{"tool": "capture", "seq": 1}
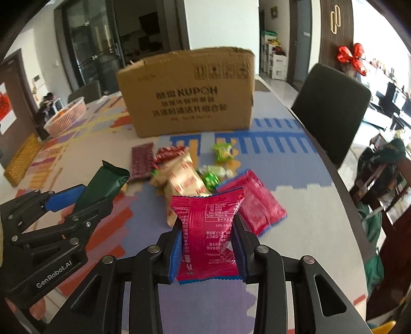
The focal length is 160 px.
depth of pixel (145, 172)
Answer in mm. Close to 236 mm.
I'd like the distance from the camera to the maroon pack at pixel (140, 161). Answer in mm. About 254 mm.
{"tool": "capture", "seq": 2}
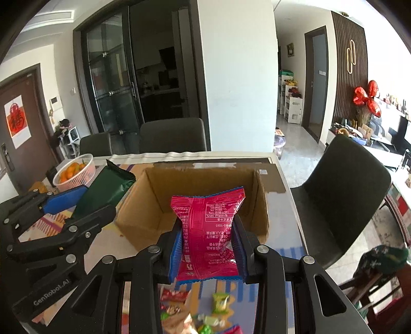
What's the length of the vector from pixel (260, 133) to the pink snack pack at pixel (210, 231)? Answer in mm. ~1413 mm
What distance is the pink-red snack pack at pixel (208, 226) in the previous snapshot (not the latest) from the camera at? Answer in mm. The camera is 101 mm from the pink-red snack pack at pixel (208, 226) in the previous snapshot (not the latest).
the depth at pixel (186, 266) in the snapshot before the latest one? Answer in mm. That's 102 mm.
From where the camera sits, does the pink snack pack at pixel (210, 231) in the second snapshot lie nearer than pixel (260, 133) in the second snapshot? Yes
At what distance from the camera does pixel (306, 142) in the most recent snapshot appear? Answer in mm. It's about 2327 mm away.
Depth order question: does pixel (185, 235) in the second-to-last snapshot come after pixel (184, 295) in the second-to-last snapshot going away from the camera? No
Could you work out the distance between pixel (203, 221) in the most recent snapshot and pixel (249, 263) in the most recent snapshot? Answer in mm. Best guess: 45 mm.
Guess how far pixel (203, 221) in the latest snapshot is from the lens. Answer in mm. Somewhere near 104 mm.
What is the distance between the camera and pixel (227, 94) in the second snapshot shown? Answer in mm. 1181 mm.
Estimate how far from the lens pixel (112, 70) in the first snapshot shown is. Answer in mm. That's 1228 mm.
